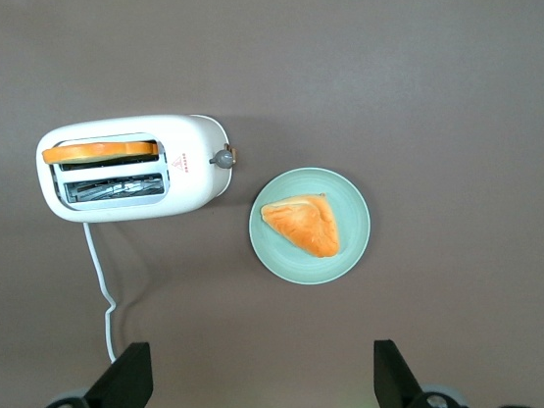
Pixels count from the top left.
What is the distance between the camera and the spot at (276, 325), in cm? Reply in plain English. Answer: I'd say 68.1 centimeters.
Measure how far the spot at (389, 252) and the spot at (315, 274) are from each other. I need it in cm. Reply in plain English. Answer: Straight line: 13.4 centimeters.
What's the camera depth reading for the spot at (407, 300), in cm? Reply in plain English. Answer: Roughly 65.7 centimeters.
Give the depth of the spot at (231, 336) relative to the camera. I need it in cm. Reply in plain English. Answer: Roughly 69.2 centimeters from the viewpoint.
